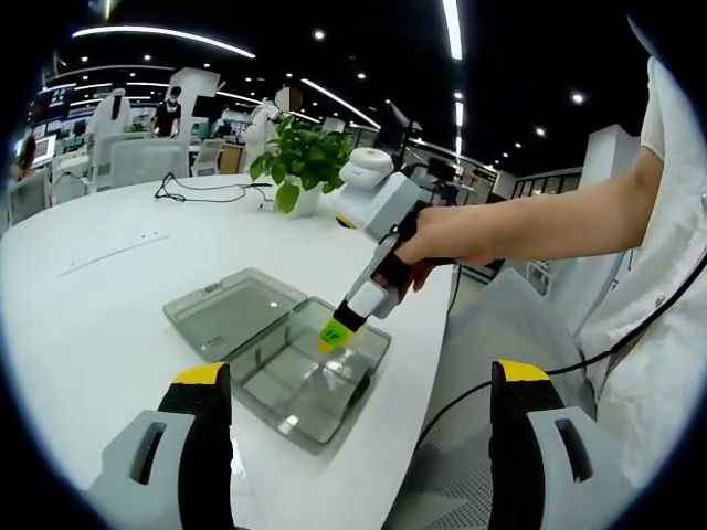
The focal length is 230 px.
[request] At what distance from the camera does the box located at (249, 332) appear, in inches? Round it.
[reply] 9 inches
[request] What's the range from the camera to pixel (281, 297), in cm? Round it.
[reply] 30 centimetres
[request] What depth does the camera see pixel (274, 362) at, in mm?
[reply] 231 millimetres
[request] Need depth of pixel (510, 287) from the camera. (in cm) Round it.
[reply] 32 centimetres
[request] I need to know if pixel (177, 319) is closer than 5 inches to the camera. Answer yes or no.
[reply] No
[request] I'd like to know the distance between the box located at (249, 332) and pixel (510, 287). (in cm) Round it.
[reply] 38 centimetres
